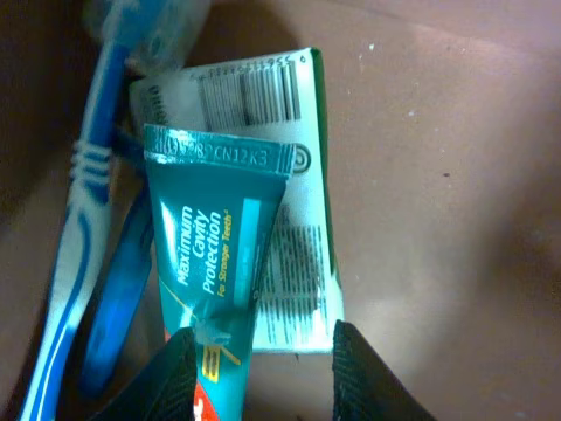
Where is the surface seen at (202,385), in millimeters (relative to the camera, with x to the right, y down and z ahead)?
(-21, 46, 99)

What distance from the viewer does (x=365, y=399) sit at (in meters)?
0.067

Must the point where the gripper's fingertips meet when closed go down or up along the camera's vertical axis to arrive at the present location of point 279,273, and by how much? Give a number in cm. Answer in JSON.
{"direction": "up", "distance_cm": 1.7}

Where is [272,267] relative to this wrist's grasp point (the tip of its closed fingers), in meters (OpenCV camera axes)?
(0.006, -0.019, 0.012)

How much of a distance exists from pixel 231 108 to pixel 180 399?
0.228 feet

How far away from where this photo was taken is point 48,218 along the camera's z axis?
0.105 m

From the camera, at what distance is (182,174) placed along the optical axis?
9.0 cm

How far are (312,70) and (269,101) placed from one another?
13 millimetres

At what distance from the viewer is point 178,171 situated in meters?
0.090

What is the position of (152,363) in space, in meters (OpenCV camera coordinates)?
(-0.025, 0.030, 0.072)

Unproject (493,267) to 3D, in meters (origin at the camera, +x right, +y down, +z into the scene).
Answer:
(0.070, 0.019, 0.131)

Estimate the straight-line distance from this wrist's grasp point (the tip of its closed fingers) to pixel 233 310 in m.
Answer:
0.010

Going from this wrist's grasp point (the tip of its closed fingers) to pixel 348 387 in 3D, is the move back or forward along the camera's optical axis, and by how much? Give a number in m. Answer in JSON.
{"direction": "back", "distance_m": 0.018}

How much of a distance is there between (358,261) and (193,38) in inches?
3.47

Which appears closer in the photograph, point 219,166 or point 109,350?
point 219,166

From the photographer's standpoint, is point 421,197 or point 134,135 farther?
point 421,197

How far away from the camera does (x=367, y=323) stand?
13.9cm

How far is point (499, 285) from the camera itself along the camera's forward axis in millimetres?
132

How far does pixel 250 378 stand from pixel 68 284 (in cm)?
8.2

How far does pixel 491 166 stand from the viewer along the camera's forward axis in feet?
0.410

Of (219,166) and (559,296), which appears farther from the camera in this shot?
(559,296)

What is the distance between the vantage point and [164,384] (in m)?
0.064

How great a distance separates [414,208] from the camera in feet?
0.425

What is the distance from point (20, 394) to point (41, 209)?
0.062 m

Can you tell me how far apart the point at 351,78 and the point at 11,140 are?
98 millimetres
